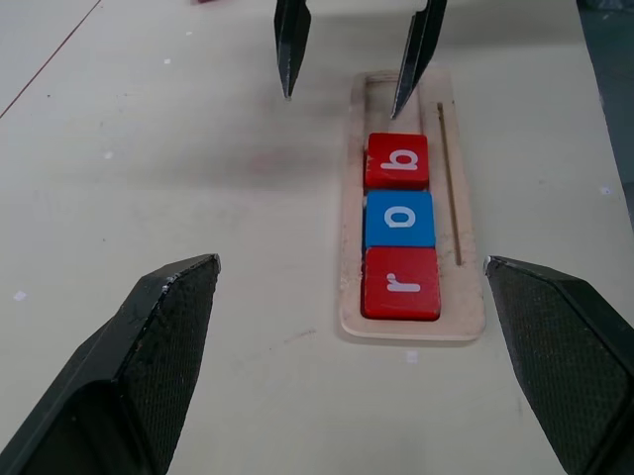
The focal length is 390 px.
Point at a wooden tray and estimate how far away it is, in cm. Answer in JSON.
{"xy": [428, 114], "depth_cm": 21.3}
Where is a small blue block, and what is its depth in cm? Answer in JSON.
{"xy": [399, 217], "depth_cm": 17.6}
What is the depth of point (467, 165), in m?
0.198
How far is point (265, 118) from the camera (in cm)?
23.6
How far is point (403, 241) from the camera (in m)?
0.169
